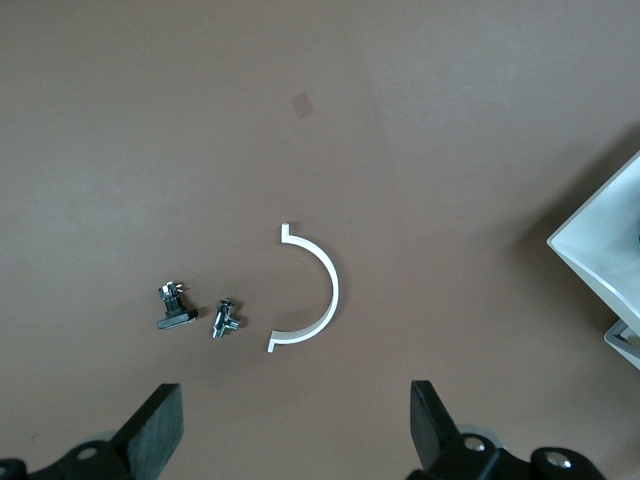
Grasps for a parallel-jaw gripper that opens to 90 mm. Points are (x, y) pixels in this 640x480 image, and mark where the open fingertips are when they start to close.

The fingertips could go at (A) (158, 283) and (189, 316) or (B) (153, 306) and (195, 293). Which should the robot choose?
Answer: B

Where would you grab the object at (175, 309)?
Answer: [[169, 276], [187, 326]]

